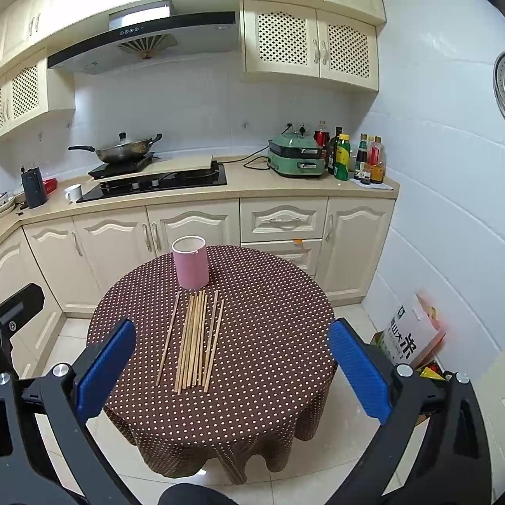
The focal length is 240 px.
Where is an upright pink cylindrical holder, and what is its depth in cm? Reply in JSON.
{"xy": [190, 267], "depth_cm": 53.7}
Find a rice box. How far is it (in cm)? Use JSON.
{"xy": [411, 338], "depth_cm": 69.0}
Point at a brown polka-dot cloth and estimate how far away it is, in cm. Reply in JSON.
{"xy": [271, 349], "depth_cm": 41.7}
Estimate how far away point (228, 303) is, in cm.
52.8
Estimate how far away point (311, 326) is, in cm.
45.6
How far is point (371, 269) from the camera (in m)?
1.222
